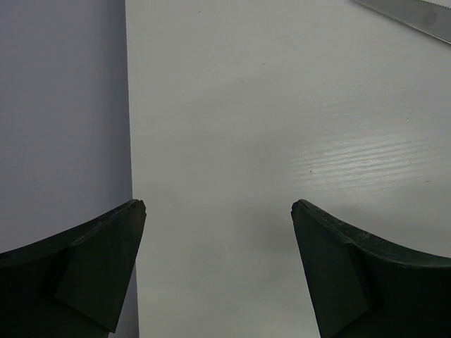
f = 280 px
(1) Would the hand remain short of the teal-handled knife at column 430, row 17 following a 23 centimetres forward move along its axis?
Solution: No
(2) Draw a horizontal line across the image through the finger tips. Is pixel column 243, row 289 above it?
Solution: No.
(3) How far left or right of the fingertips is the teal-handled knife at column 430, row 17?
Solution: From here, 13.5 centimetres to the right.
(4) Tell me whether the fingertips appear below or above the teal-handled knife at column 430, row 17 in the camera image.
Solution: The fingertips appear below the teal-handled knife at column 430, row 17 in the camera image.
